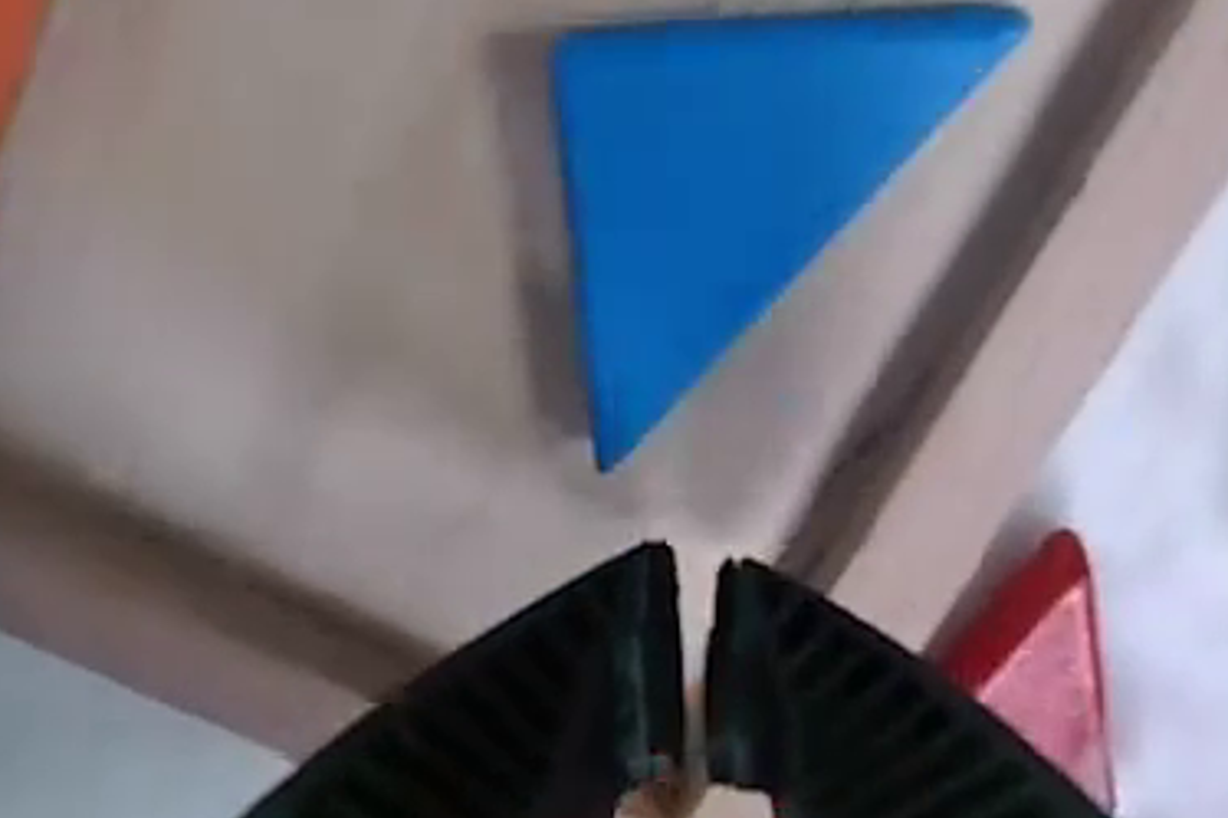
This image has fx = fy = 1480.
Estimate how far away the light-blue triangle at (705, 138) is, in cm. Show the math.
Real span ≈ 2.5 cm
Opposite edges: (589, 28), (822, 250)
Apparent span = √((822 − 589)² + (250 − 28)²) = 322 px
Distance from the camera = focal length × real span ÷ apparent span = 1480 × 2.5 ÷ 322 = 11.5 cm
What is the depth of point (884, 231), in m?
0.122
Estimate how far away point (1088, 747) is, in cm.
13.2
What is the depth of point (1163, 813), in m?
0.145
